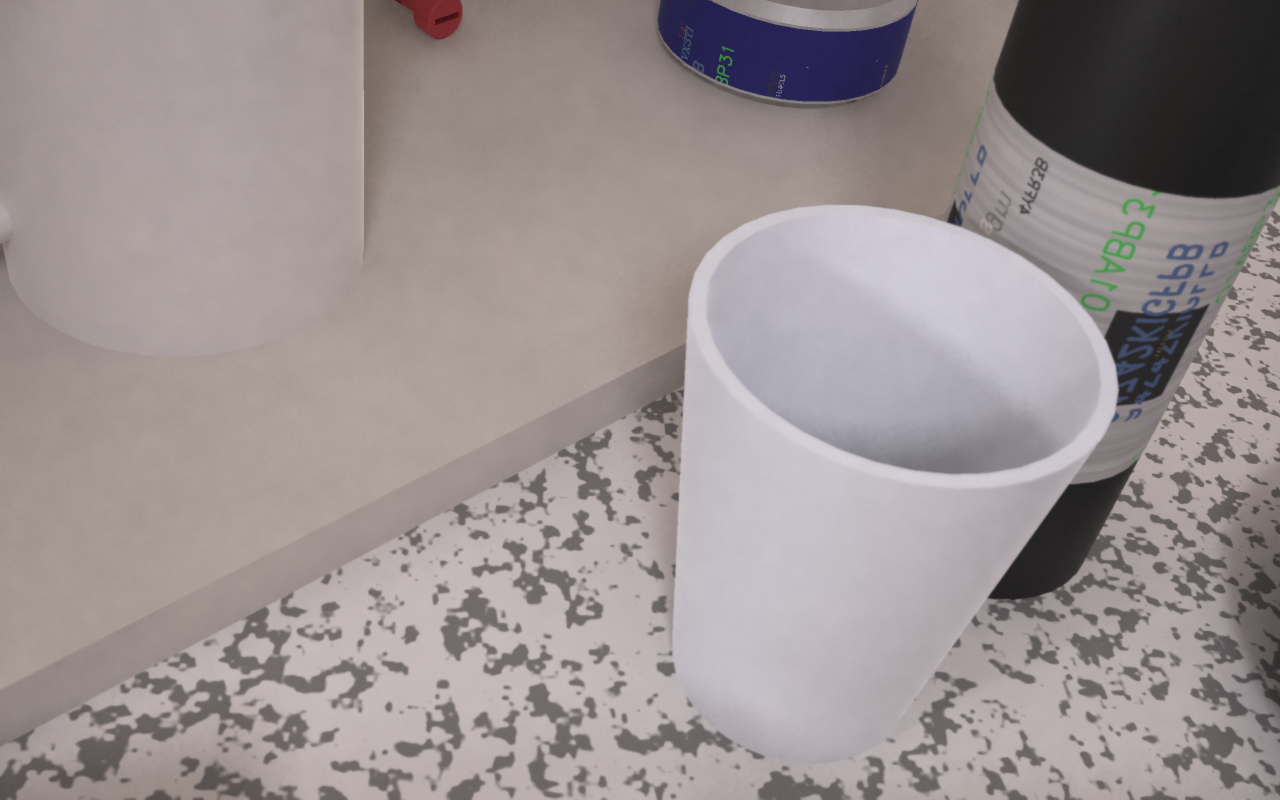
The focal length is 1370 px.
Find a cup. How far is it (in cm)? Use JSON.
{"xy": [832, 534], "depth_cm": 22.6}
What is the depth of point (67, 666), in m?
0.26
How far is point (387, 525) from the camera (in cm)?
31.0
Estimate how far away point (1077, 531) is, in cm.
31.4
